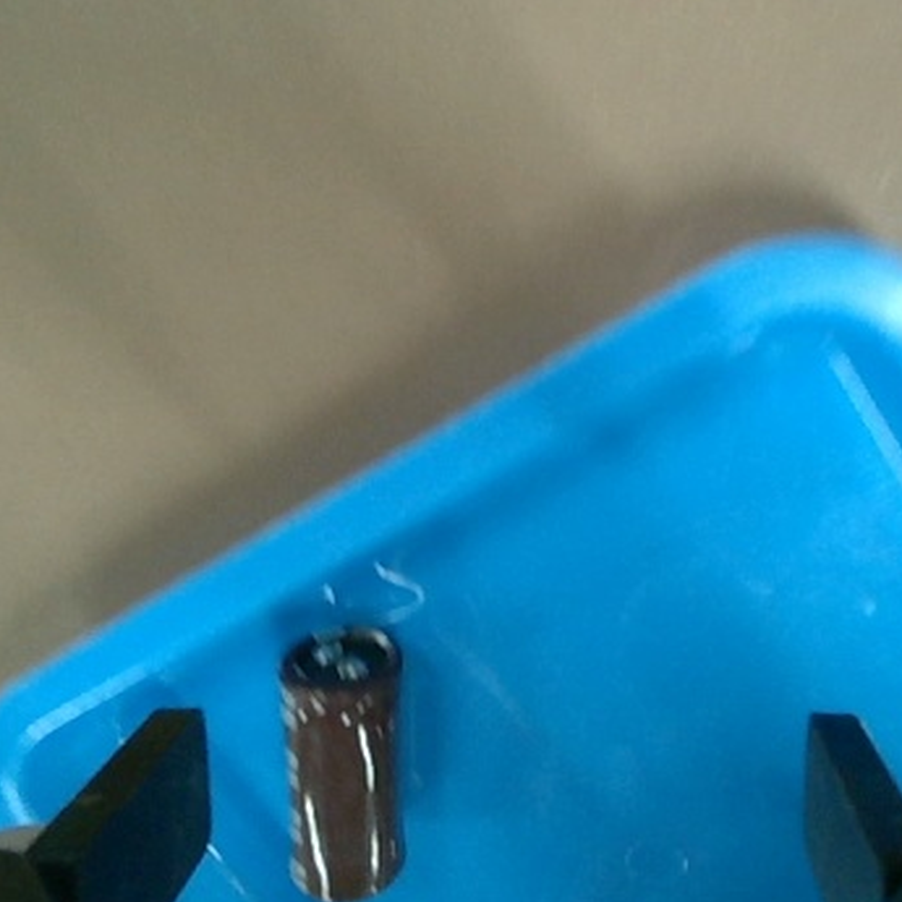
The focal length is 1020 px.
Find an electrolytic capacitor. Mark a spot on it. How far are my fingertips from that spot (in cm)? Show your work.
Where the fingertips would meet: at (506, 768), depth ≈ 16.4 cm
Electrolytic capacitor: at (341, 759), depth ≈ 23.8 cm
Ahead = object depth − fingertip depth = 23.8 − 16.4 = 7.4 cm
Right of the fingertips ≈ -4.4 cm
Down from the fingertips ≈ 2.6 cm
Straight-line distance = √(ahead² + right² + down²) = √(7.4² + (-4.4)² + 2.6²) = 9.0 cm
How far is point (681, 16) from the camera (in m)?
0.210
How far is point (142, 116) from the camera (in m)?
0.226
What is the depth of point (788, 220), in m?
0.220
